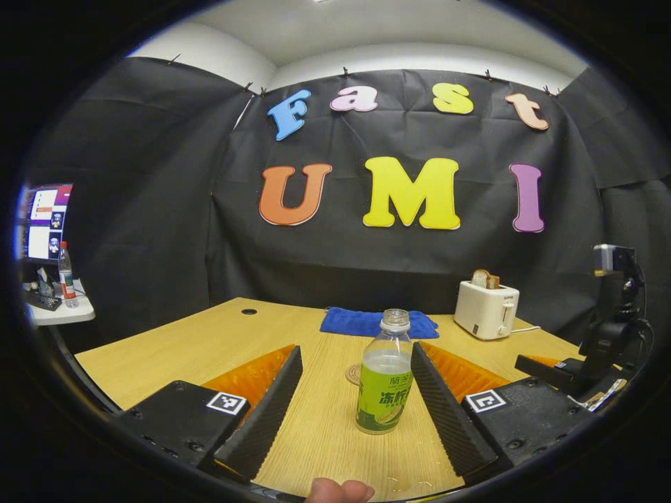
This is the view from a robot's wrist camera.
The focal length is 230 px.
[INFO] the table at (187,348) depth from viewpoint: 35.1 centimetres
[INFO] the spot at (418,264) camera depth: 66.1 centimetres
[INFO] more distant of the spot at (399,354) / the spot at (497,335): the spot at (497,335)
[INFO] the table at (187,348) ↔ the spot at (399,354) distance: 43.1 centimetres
[INFO] the spot at (293,290) depth value: 76.7 centimetres
[INFO] camera depth of the spot at (397,419): 17.3 centimetres
[INFO] farther from viewpoint the spot at (405,259) vs the spot at (358,417): the spot at (405,259)
